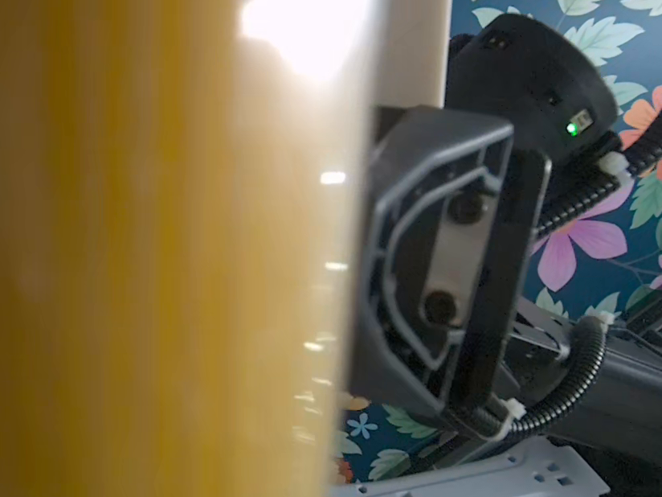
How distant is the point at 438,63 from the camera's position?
0.166m

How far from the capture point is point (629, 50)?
65.5 cm

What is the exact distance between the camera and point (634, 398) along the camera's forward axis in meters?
0.361

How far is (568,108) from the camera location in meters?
0.224

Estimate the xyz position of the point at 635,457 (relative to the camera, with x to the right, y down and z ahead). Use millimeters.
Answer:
(166, 116, 401)

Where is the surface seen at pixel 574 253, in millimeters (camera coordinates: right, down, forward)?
(241, 6, 707)

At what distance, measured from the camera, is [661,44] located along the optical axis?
65.8cm

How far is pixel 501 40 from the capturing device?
0.742 ft

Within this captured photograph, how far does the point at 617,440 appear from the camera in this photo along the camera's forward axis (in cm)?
37.6

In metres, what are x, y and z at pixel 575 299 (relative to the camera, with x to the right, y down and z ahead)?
(0.247, 0.053, 0.722)

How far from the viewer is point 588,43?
0.646 m

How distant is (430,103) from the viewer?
16.9 centimetres
